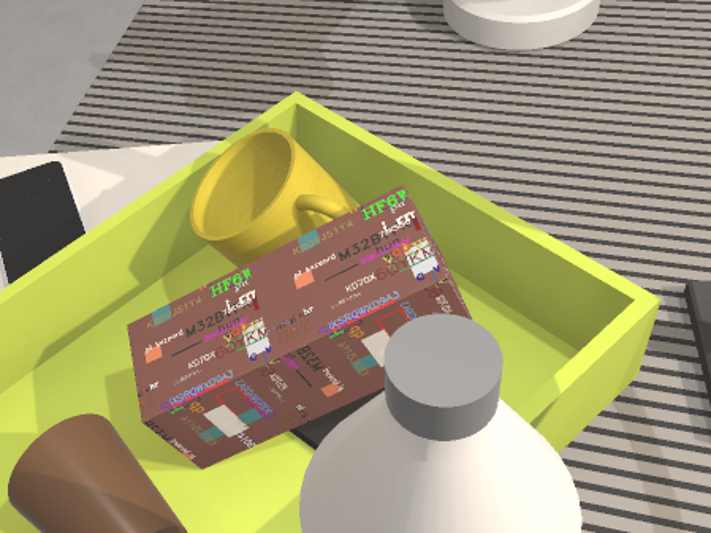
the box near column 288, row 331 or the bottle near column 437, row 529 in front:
the bottle
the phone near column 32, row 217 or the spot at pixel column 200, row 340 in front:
the spot at pixel column 200, row 340
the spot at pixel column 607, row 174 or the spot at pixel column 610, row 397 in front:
the spot at pixel column 610, row 397
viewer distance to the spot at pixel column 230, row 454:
57 cm
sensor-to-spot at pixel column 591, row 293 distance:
59 cm
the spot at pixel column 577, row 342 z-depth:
63 cm
